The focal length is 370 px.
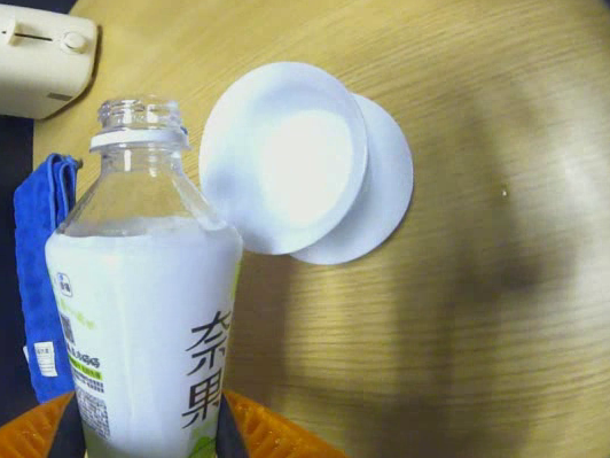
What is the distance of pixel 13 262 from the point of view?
426mm

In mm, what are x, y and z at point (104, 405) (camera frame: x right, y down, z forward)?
(-53, 59, 83)

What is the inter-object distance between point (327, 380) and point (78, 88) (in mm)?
434

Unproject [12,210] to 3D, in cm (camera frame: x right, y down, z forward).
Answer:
(-44.7, -3.9, 43.5)

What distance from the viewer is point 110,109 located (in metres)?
0.090

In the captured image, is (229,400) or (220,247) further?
(229,400)

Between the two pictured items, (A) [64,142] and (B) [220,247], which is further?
(A) [64,142]

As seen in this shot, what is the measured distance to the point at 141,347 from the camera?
0.081m

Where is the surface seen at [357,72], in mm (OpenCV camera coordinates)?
(36, -93, 185)

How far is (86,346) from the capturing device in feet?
0.265

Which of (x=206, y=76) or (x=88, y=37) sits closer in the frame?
(x=206, y=76)

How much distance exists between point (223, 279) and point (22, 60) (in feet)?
1.316

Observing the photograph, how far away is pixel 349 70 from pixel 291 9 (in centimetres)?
7.0

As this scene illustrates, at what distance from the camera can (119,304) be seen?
0.257ft

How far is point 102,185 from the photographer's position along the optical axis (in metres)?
0.091

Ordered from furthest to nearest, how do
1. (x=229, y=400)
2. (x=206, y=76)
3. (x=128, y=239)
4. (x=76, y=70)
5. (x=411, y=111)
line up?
1. (x=76, y=70)
2. (x=206, y=76)
3. (x=411, y=111)
4. (x=229, y=400)
5. (x=128, y=239)

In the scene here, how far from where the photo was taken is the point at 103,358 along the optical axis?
0.263 ft

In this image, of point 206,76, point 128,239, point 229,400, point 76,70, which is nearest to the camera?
point 128,239

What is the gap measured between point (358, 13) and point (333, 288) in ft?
0.573

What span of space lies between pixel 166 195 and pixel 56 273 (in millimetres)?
39

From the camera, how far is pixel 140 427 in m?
0.085

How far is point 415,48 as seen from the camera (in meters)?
0.168
